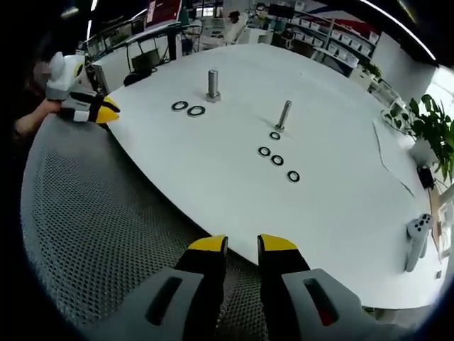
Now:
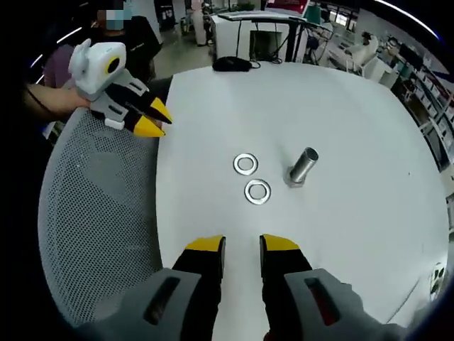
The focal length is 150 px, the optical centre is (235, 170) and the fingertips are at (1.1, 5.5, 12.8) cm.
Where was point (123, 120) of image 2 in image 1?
[89, 110]
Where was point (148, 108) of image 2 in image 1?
[102, 102]
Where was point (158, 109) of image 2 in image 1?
[109, 101]
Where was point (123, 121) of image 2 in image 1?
[89, 110]
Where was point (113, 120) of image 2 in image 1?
[82, 111]
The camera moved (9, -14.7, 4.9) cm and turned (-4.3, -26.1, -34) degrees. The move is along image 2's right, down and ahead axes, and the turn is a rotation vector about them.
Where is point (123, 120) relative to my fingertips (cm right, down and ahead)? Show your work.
In image 1: (89, 110)
Lens distortion: too large to triangulate
Estimated depth ≈ 15.7 cm
Right of the camera ≈ -15.4 cm
Down from the camera ≈ -6.8 cm
Offset = (right, down, depth) − fingertips = (-15.4, -6.8, 15.7) − (1.1, 5.5, 12.8) = (-16.5, -12.3, 2.9) cm
Between the fingers? no
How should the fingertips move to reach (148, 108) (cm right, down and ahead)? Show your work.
In image 1: (102, 102)
Lens distortion: too large to triangulate
Estimated depth ≈ 18.8 cm
Right of the camera ≈ -13.2 cm
Down from the camera ≈ -9.4 cm
Offset = (right, down, depth) − fingertips = (-13.2, -9.4, 18.8) − (1.1, 5.5, 12.8) = (-14.3, -14.9, 6.0) cm
Between the fingers? no
